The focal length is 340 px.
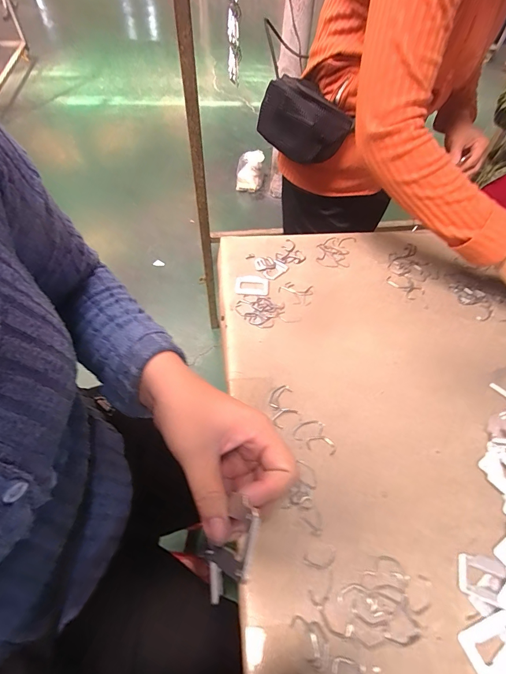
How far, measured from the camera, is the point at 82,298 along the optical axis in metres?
0.314

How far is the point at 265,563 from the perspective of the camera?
34.4 cm

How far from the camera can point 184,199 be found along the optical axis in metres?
1.903

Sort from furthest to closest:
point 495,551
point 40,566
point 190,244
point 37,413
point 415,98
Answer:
point 190,244
point 415,98
point 495,551
point 40,566
point 37,413

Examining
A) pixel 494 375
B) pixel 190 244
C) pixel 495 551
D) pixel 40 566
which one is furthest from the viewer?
pixel 190 244

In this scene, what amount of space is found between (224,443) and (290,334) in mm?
285

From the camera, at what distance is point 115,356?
284 millimetres

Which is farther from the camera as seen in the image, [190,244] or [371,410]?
[190,244]

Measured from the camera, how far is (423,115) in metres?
0.405

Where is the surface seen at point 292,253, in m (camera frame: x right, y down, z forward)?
(0.068, -0.146, 0.583)

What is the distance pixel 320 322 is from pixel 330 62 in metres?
0.400

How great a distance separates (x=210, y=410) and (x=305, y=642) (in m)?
0.244

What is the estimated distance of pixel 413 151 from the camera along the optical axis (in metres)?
0.421

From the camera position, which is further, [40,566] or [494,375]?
[494,375]

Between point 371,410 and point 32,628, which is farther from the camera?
point 371,410

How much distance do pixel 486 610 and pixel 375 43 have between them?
0.610m

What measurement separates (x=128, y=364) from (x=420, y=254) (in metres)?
0.539

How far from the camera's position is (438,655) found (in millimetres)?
315

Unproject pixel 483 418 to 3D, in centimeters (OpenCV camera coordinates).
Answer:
(28.6, 10.0, 43.3)

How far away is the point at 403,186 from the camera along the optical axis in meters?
0.450

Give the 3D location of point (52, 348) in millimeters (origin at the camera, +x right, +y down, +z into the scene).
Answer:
(-119, 6, 202)

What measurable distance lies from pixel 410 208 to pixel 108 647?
64.7 centimetres

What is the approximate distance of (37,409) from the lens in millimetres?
186
